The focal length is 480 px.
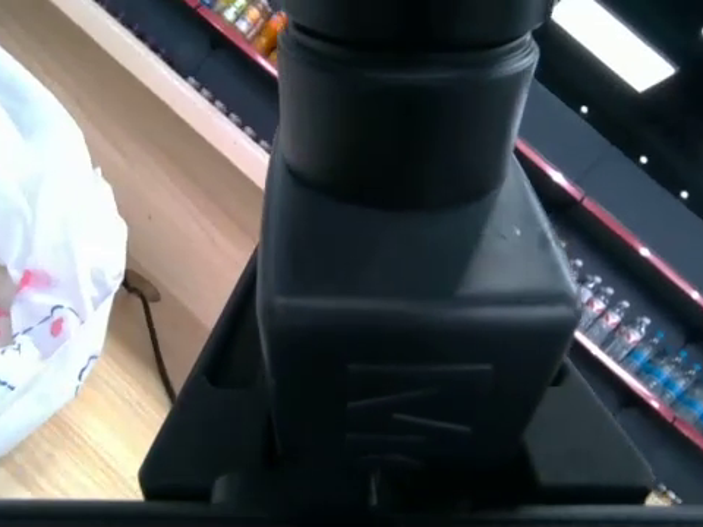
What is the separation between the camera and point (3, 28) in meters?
0.506

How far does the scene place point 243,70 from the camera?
2.033 meters

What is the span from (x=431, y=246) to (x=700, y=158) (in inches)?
103.59

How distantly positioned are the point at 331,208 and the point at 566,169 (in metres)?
2.310

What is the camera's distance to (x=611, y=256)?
2046 mm

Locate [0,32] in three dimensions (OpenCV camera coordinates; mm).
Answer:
(-386, -254, 506)

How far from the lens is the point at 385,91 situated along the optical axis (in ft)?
0.181

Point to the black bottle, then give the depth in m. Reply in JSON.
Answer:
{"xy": [402, 249], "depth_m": 0.060}

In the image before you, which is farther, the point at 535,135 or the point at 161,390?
the point at 535,135

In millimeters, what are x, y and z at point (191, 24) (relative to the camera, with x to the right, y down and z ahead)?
(-693, -1029, 2017)

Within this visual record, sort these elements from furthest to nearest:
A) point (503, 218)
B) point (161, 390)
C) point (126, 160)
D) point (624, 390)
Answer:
point (624, 390) → point (126, 160) → point (161, 390) → point (503, 218)

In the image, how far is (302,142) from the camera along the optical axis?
0.064 meters

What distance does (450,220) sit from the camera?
0.210ft

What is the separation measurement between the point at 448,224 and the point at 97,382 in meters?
0.322

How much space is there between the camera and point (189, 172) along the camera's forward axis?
1.633 ft

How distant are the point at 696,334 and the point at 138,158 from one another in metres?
2.273

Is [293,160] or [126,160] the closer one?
[293,160]

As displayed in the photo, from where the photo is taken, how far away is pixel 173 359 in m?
0.405
